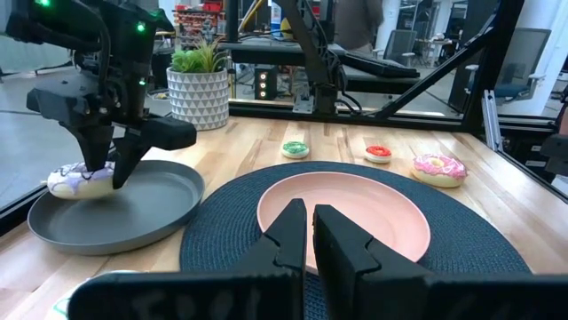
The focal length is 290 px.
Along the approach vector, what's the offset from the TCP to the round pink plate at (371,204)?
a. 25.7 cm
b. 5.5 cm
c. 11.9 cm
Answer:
a
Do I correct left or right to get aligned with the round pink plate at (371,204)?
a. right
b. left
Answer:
a
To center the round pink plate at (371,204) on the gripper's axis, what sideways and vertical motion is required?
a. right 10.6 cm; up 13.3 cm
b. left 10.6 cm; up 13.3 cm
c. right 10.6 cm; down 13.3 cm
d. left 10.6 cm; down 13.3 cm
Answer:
c
